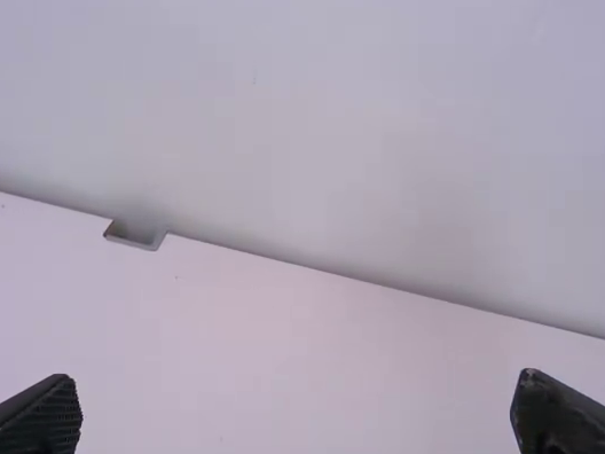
**At what distance from the camera does the spot at pixel (537,132) appear?**
Approximately 37.9 centimeters.

**What's the distance from my viewpoint to the spot at pixel (384,132)?**
Approximately 40.5 centimeters.

**depth check: the spot at pixel (494,376) vs the spot at pixel (600,20), which is farther**
The spot at pixel (494,376).

**How far from the camera would you say the spot at pixel (330,396) is?**
Approximately 40.6 centimeters.

**how far away is the spot at pixel (590,341) from the camera in this shot**
Approximately 50.2 centimeters.

**distance from camera to the spot at pixel (457,337)?**
Approximately 47.7 centimeters.

